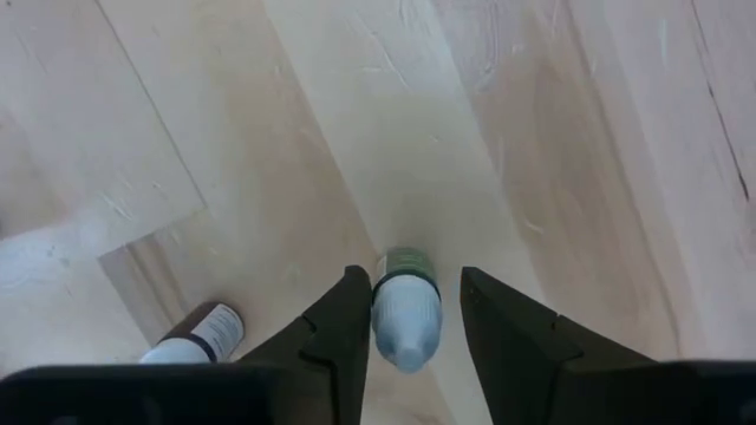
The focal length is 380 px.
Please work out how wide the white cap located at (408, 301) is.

16 millimeters

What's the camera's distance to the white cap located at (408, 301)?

92 millimeters

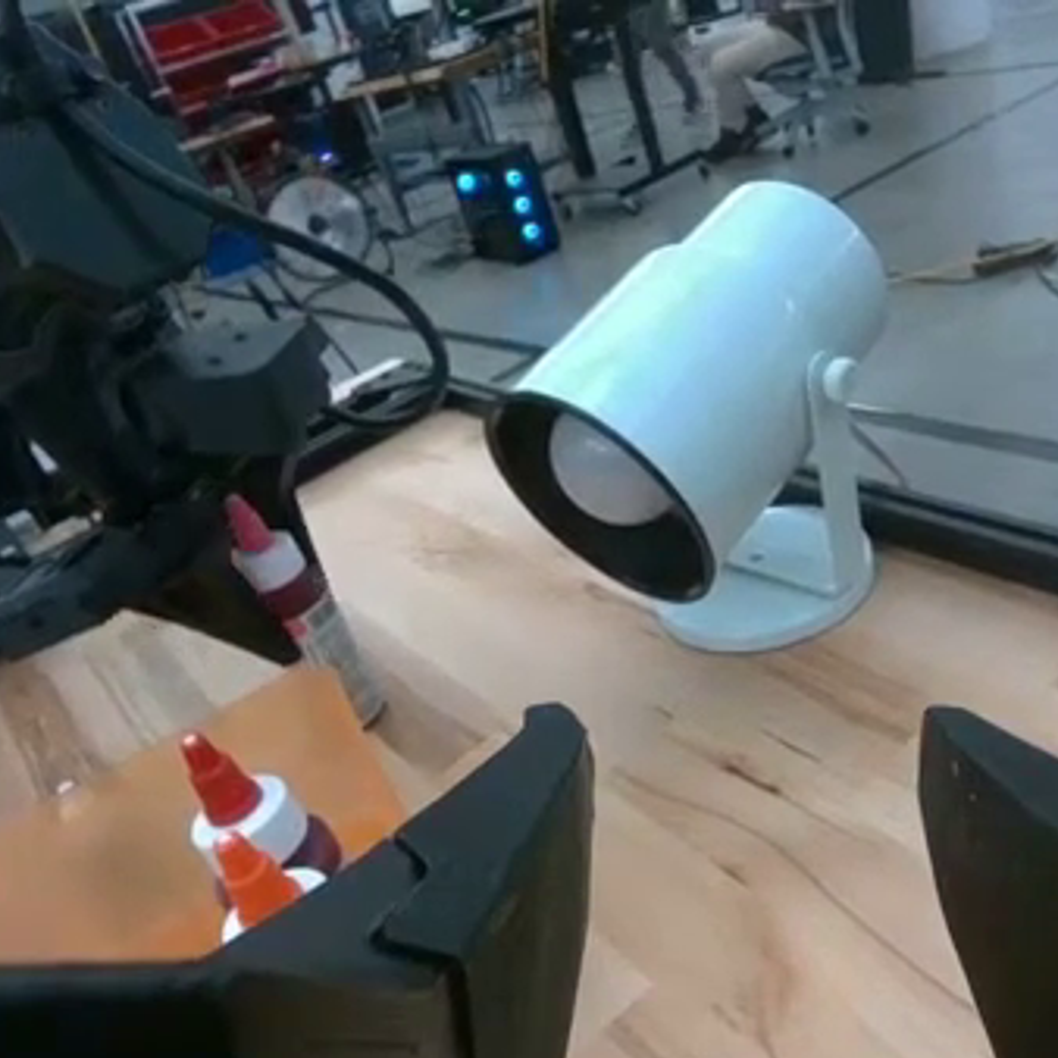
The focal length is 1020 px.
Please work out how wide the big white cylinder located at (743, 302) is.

98 millimeters

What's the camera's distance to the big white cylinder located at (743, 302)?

379 millimeters

